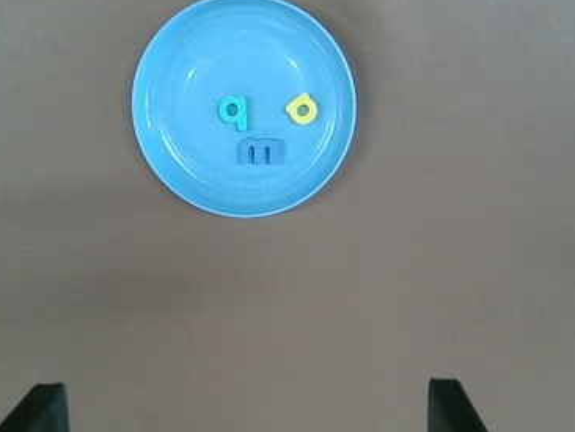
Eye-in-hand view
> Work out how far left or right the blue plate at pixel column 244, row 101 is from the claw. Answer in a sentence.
To be in line with the blue plate at pixel column 244, row 101, the fingertips should slide 1.2 in left.
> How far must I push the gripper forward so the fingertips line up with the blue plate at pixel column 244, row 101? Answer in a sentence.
Along where the gripper points, the separation between its tips and the blue plate at pixel column 244, row 101 is 15.6 in.
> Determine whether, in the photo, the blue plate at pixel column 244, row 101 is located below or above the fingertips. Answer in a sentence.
In the photo, the blue plate at pixel column 244, row 101 is above the fingertips.
